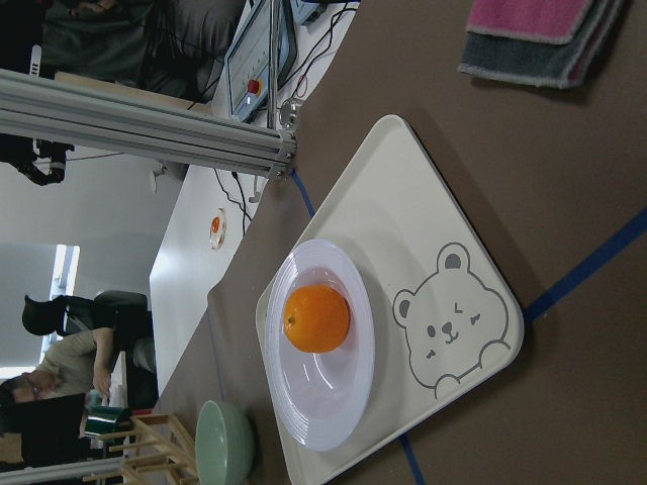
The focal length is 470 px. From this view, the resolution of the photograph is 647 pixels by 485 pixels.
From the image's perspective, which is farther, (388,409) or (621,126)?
(388,409)

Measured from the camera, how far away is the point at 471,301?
36.3 centimetres

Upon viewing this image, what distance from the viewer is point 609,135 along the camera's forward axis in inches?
11.33

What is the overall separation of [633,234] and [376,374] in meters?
0.261

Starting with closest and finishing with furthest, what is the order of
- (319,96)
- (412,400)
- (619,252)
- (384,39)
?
(619,252)
(412,400)
(384,39)
(319,96)

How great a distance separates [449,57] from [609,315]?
250 millimetres

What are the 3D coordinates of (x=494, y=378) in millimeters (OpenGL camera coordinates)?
(126, -101, -343)

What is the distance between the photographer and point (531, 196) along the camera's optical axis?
330 mm

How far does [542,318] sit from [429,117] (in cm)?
20.4

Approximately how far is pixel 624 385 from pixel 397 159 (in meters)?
0.266

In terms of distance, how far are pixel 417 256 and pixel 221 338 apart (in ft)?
1.639

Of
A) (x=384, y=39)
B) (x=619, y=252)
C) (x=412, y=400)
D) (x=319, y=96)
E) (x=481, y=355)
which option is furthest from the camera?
(x=319, y=96)

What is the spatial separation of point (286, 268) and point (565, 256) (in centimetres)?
32.9

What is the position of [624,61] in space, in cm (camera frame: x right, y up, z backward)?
(18.3, 11.0, -28.3)

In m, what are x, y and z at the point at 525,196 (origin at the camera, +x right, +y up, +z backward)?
(0.144, 0.032, -0.334)

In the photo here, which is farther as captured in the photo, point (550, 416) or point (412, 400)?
point (412, 400)

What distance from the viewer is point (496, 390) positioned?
0.340 metres

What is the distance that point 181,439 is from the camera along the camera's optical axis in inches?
36.73

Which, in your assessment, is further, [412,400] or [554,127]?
[412,400]

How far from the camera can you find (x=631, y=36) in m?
0.280

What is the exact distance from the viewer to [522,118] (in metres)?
0.340

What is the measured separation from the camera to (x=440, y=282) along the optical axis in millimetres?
392

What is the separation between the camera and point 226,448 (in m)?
0.614
